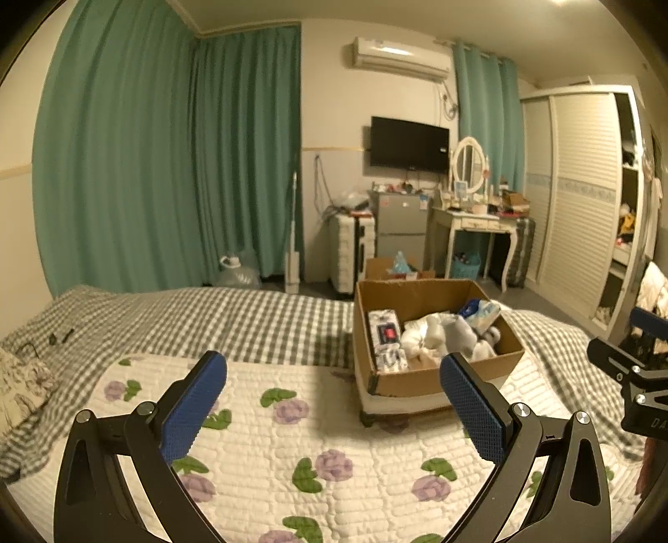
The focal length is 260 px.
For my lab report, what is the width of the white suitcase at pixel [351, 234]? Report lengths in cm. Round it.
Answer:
33 cm
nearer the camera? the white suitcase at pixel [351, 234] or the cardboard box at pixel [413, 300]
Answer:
The cardboard box
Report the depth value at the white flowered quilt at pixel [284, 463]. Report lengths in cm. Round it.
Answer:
24 cm
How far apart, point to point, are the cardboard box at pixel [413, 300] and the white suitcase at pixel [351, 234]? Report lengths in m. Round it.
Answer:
1.38 m
